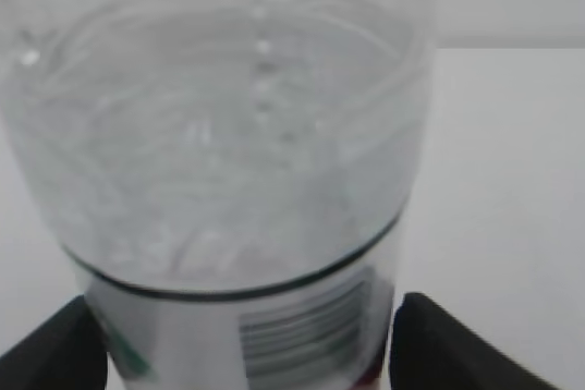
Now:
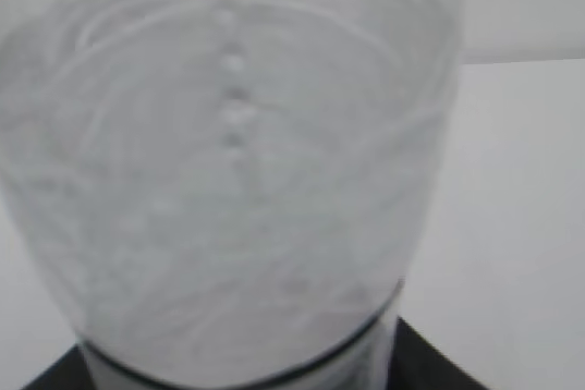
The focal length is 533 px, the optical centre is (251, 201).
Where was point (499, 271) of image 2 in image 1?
[562, 286]
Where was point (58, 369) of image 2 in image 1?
on the gripper
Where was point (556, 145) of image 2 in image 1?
out of view
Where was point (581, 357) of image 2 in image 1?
out of view
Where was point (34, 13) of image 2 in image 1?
out of view
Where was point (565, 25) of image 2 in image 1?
out of view
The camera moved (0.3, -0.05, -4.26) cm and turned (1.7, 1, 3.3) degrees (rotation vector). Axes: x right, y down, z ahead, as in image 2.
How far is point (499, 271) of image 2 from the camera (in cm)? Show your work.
Match in image 1: (562, 286)
Lens distortion: small
With the camera's turn undone = (562, 286) rotated by (-1.7, -1, -3.3) degrees = (556, 284)
Parallax in x = 556 - 499 = 57 px
Pixels from centre = 556 - 251 = 305 px
Depth = (focal length * move right - pixels from centre * move ahead) / parallax = (533 * 0.3 - 305 * (-4.26)) / 57 = (159.9 - (-1299.3)) / 57 = 1459.2 / 57 = 25.6 cm
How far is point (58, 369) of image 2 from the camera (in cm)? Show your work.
Match in image 1: it moves with the camera, so can't triangulate
Depth ~ 8.6 cm
